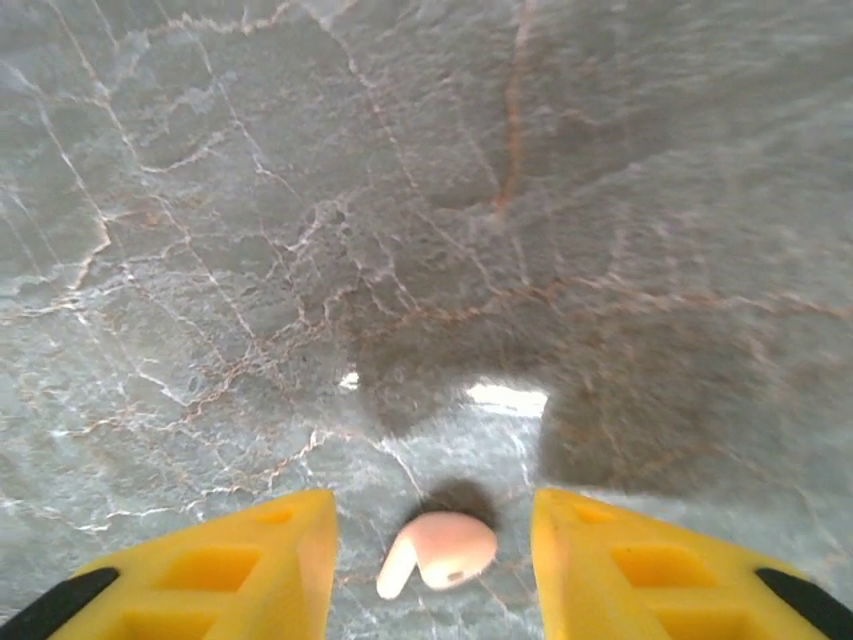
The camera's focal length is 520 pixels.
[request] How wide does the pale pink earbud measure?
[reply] ~0.6 inches.
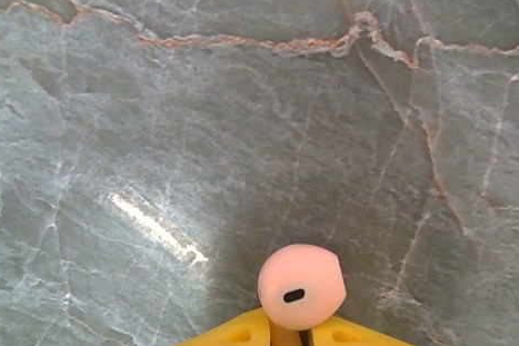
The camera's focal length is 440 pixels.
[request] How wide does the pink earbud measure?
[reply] ~0.6 inches.
